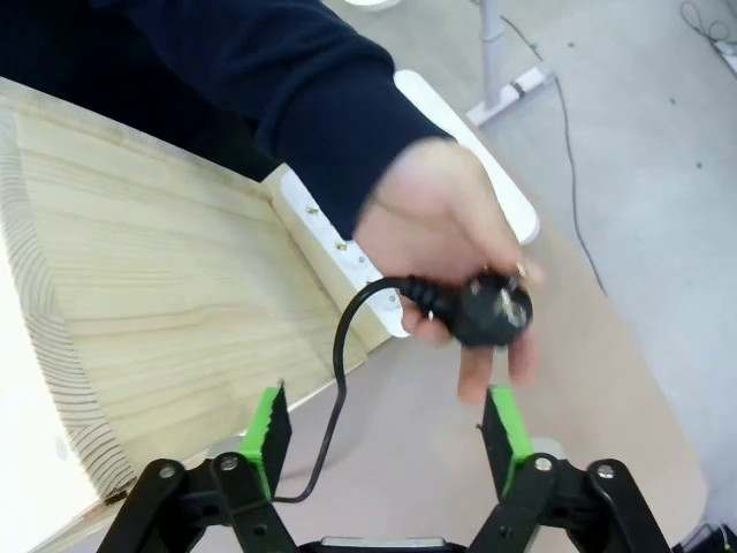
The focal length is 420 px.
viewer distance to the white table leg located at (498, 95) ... 116.7 centimeters
